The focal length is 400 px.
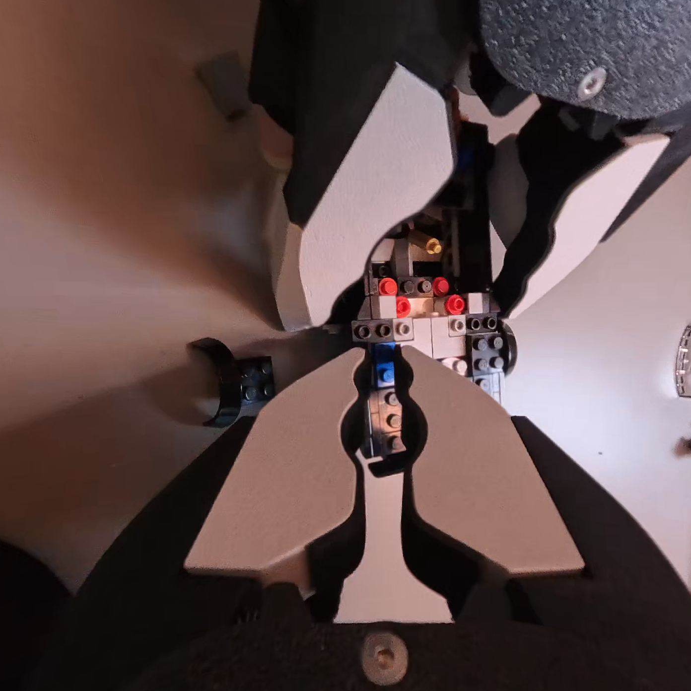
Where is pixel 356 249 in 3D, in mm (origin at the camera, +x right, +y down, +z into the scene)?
(4, -25, 112)

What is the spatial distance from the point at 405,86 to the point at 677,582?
3.83 inches

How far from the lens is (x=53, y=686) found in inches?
2.00

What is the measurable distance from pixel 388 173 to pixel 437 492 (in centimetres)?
7.0

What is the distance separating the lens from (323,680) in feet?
0.146

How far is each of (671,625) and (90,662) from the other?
79 mm

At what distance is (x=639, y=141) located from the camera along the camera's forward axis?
102 millimetres

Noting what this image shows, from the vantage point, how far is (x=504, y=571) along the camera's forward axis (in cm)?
5.8

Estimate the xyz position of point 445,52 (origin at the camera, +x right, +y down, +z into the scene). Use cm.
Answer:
(1.9, -5.3, 7.6)

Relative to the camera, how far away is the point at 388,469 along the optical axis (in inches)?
5.55

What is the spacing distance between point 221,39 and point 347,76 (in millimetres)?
100

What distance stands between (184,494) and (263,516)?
0.056 feet

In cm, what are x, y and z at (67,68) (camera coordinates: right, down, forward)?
(-8.0, -8.0, 13.5)

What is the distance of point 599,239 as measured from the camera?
0.430ft

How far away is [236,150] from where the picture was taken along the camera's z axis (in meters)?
0.151

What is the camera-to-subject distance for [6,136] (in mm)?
130

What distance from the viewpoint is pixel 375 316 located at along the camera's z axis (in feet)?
0.467
